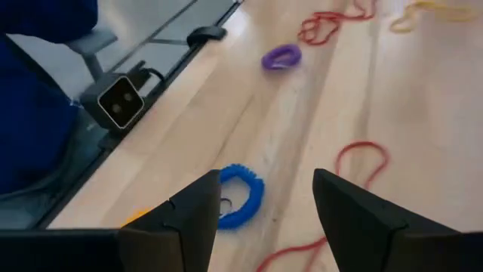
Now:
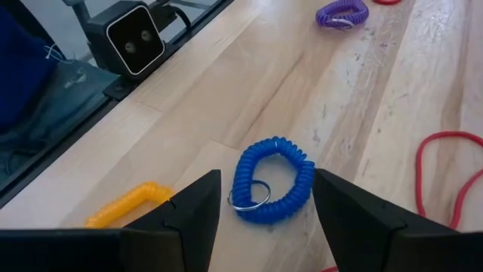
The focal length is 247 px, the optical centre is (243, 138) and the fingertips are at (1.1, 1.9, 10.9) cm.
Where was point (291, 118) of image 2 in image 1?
[246, 146]
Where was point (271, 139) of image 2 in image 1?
[230, 166]
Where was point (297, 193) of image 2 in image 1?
[251, 204]
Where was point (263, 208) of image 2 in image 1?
[226, 217]
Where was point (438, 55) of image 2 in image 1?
[352, 85]
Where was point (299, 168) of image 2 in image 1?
[251, 185]
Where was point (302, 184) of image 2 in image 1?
[254, 197]
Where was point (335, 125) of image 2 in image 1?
[279, 147]
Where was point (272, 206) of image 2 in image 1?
[233, 215]
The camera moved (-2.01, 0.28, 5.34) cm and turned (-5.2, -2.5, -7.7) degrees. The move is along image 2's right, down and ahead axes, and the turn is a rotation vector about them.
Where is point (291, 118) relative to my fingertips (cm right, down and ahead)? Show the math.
Same point in image 1: (246, 146)
Lens distortion: small
Corrected for the turn = (246, 146) rotated by (5.2, 2.5, 7.7) degrees = (257, 125)
Parallax in x = 257 - 291 = -34 px
Pixels from centre = 257 - 243 = 14 px
Depth = (focal length × move right - pixels from centre × move ahead) / parallax = (247 × (-2.01) - 14 × 5.34) / (-34) = (-496.47 - 74.76) / (-34) = -571.23 / (-34) = 16.8 cm
Right of the camera = (x - centre x) × depth / focal length = (291 - 243) × 16.8 / 247 = 3.3 cm
Down from the camera = (y - centre y) × depth / focal length = (118 - 138) × 16.8 / 247 = -1.4 cm
From the fingertips = (right, down, depth) - fingertips = (3.3, -1.4, 16.8) - (1.1, 1.9, 10.9) = (2.2, -3.3, 5.9) cm
Between the fingers? no
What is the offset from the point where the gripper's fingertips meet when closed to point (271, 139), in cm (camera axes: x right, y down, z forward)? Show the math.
Same point in image 1: (230, 166)
Lens distortion: small
Corrected for the turn = (230, 166) rotated by (5.2, 2.5, 7.7) degrees = (239, 142)
Parallax in x = 239 - 271 = -32 px
Pixels from centre = 239 - 243 = -4 px
Depth = (focal length × move right - pixels from centre × move ahead) / parallax = (247 × (-2.01) - (-4) × 5.34) / (-32) = (-496.47 - (-21.36)) / (-32) = -475.11 / (-32) = 14.8 cm
Right of the camera = (x - centre x) × depth / focal length = (271 - 243) × 14.8 / 247 = 1.7 cm
Down from the camera = (y - centre y) × depth / focal length = (139 - 138) × 14.8 / 247 = 0.1 cm
From the fingertips = (right, down, depth) - fingertips = (1.7, 0.1, 14.8) - (1.1, 1.9, 10.9) = (0.6, -1.8, 3.9) cm
Between the fingers? no
